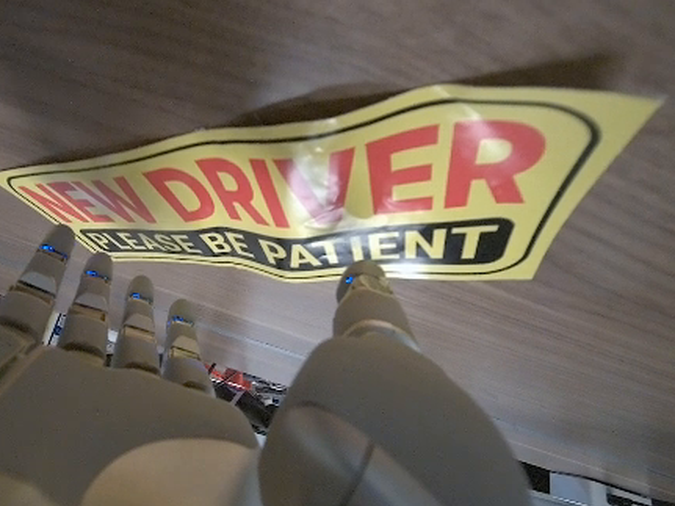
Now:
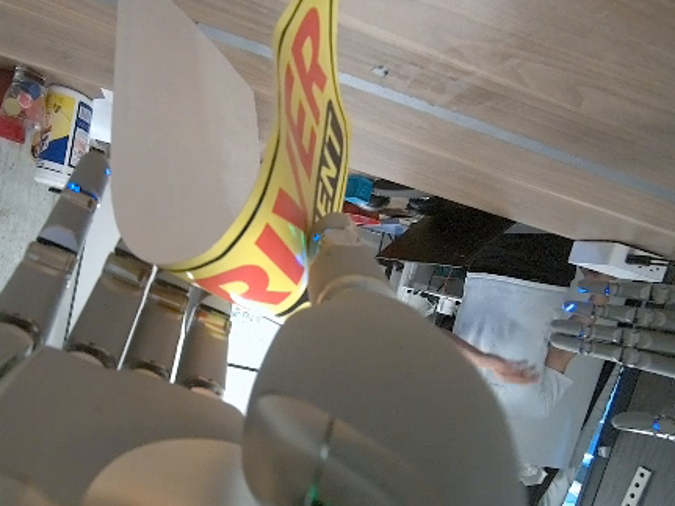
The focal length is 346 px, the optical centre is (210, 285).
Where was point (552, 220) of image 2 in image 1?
[527, 453]
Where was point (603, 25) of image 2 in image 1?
[491, 368]
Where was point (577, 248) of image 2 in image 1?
[555, 480]
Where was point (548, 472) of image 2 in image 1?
out of view
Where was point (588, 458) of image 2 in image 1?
out of view
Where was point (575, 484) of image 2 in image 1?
out of view
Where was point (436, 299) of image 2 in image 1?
hidden
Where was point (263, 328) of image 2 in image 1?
out of view
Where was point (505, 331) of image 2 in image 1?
out of view
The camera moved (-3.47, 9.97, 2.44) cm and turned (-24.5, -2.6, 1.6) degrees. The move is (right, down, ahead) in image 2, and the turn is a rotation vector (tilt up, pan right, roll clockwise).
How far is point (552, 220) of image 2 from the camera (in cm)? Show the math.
Match in image 1: (527, 453)
Lens distortion: small, but non-square pixels can throw off triangulation
Estimated depth ≈ 65.5 cm
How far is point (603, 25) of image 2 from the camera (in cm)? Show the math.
Match in image 1: (491, 368)
Lens distortion: small, but non-square pixels can throw off triangulation
Estimated depth ≈ 23.2 cm
